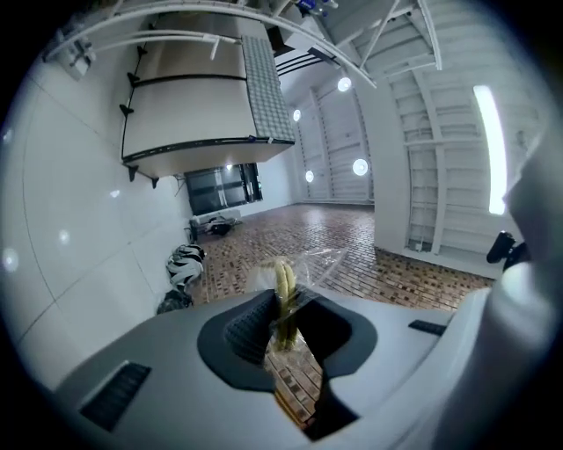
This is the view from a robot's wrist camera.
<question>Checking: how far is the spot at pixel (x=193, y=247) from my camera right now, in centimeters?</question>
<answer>182.4 cm</answer>
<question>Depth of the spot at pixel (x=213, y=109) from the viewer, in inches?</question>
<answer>37.5 in</answer>
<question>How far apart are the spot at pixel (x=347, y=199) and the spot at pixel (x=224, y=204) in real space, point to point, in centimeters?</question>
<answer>516.6 cm</answer>
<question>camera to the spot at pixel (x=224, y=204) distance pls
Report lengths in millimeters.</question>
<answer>5416 mm</answer>
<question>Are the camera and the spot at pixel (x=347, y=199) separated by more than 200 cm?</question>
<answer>yes</answer>
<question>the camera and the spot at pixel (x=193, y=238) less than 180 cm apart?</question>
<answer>no</answer>
